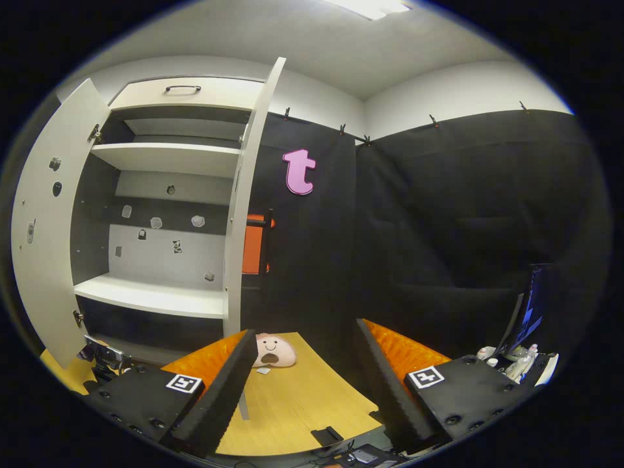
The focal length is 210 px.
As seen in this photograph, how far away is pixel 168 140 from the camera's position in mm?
601

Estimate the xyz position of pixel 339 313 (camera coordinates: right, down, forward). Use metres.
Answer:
(0.174, 0.547, 1.167)

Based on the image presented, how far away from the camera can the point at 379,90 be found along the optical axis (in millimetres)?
1870

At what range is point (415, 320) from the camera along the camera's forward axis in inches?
33.21

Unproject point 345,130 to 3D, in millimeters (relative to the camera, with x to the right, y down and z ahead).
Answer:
(246, -823, 1283)

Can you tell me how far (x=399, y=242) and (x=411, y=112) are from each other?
1.568 m

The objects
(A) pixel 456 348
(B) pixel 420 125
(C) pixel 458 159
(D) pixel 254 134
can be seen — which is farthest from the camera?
(B) pixel 420 125

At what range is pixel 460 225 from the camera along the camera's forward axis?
766mm

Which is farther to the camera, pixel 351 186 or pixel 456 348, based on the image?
pixel 351 186

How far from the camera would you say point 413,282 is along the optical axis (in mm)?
907

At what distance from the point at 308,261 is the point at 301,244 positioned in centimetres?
10.9

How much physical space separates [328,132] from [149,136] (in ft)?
3.370

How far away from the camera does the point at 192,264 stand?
0.677 metres

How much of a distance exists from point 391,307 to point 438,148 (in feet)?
3.249

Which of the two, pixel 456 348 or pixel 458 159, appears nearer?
pixel 456 348

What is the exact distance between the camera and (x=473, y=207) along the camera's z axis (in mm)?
718

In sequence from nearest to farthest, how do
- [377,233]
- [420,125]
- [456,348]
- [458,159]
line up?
[456,348], [458,159], [377,233], [420,125]

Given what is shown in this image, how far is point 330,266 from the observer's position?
1131 mm

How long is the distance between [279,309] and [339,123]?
2.053 meters

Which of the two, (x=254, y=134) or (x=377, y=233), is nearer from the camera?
(x=254, y=134)

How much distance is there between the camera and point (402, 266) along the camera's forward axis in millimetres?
970

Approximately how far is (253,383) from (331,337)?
2.213 feet

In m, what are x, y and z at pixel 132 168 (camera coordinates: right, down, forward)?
(-0.653, -0.283, 0.510)
